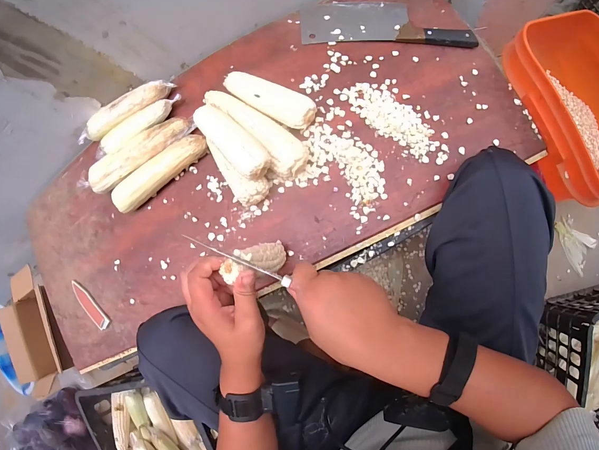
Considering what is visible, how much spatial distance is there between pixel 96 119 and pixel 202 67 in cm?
20.8

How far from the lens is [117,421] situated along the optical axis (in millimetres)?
610

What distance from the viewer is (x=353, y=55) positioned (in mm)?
455

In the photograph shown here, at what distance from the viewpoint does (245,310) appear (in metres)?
0.305

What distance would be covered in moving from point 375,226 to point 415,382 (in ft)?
0.796

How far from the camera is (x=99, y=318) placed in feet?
1.624

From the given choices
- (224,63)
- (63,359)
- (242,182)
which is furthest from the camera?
(63,359)

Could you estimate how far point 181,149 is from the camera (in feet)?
1.470

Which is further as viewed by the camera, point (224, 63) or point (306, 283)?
point (224, 63)

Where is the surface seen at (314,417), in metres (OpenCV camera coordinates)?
(0.025, 0.257, 0.380)

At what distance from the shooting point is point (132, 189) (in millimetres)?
447

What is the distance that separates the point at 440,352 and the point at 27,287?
1.000 m

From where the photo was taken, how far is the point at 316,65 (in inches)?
18.19

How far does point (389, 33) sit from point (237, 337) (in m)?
0.487

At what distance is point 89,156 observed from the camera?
519 mm

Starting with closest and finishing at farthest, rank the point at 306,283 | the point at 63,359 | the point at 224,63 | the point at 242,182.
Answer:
the point at 306,283
the point at 242,182
the point at 224,63
the point at 63,359

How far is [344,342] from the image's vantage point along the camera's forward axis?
0.847ft

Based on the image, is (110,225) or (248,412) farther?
(110,225)

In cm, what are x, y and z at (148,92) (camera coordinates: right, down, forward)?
(-24.3, -22.8, 46.3)

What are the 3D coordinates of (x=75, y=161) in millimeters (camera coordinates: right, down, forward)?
(-441, -141, 524)

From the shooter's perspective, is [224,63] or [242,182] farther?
[224,63]

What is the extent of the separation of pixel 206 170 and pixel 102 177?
179 mm

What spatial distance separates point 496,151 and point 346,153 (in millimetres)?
206
